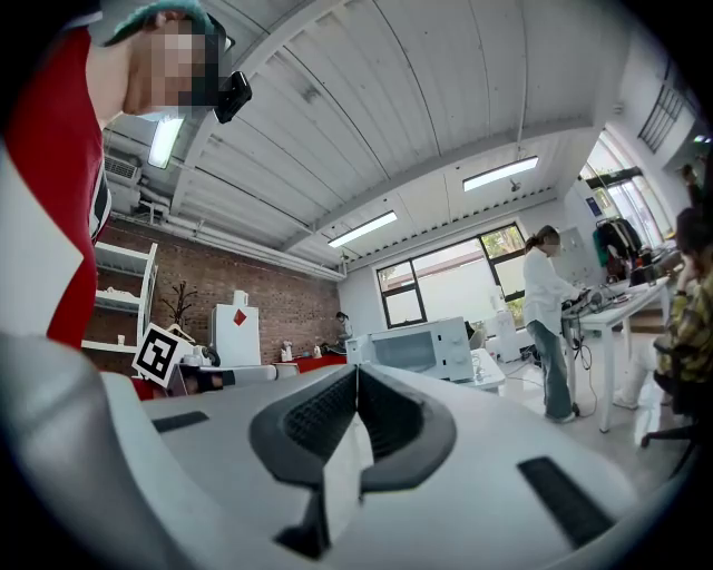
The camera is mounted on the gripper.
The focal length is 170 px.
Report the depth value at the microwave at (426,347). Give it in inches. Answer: About 26.8 inches from the camera.
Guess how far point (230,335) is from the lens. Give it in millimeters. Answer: About 1523 millimeters.
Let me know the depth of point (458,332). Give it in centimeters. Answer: It's 55.2 centimeters away.
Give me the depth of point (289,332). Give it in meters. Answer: 2.841 meters or so.
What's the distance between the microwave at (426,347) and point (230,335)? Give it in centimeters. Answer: Around 189.6 centimeters, point to point.
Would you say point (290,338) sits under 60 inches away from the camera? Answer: no
